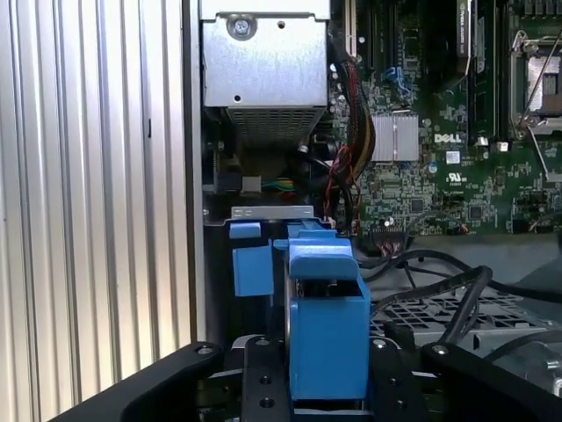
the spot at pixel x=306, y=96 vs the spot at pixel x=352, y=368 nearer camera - the spot at pixel x=352, y=368
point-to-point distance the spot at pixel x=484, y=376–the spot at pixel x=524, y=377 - 17 cm
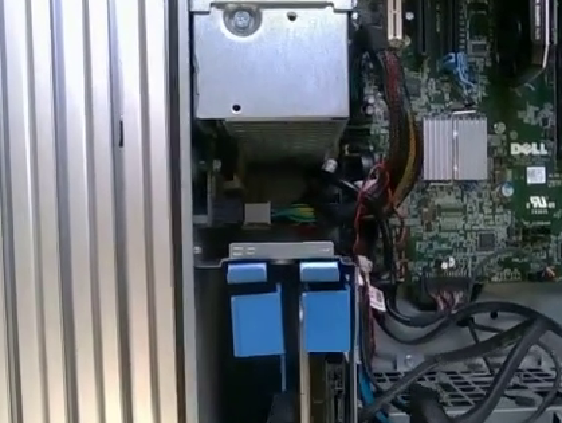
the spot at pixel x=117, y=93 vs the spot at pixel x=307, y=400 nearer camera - the spot at pixel x=307, y=400
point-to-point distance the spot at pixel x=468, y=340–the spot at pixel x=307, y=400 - 18 cm
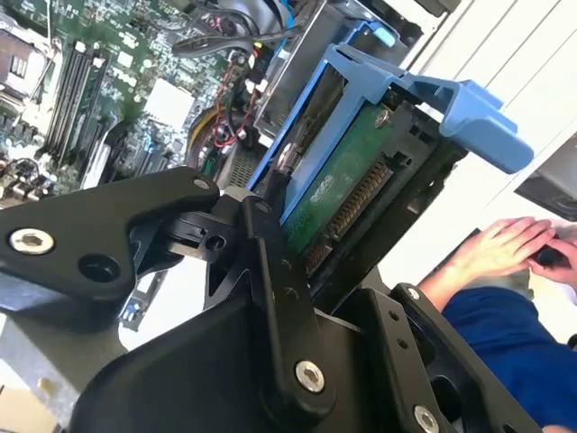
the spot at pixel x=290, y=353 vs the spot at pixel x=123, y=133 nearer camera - the spot at pixel x=290, y=353
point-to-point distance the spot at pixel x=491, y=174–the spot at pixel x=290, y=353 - 49 cm
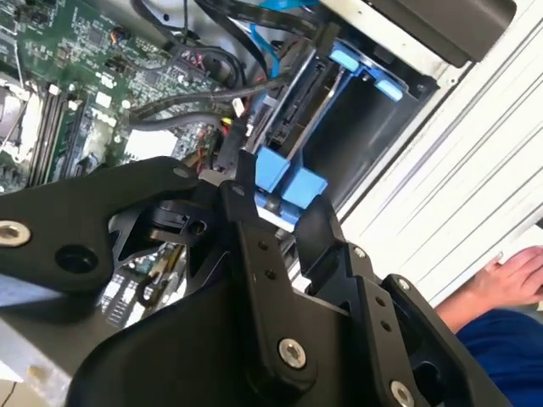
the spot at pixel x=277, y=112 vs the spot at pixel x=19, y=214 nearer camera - the spot at pixel x=19, y=214
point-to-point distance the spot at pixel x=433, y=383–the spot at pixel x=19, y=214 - 11 cm
